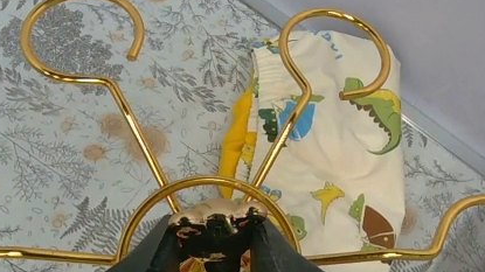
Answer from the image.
viewer distance to the dinosaur-print cloth at (334, 179): 46.2 cm
the dinosaur-print cloth at (334, 179) left-right relation to gripper: right
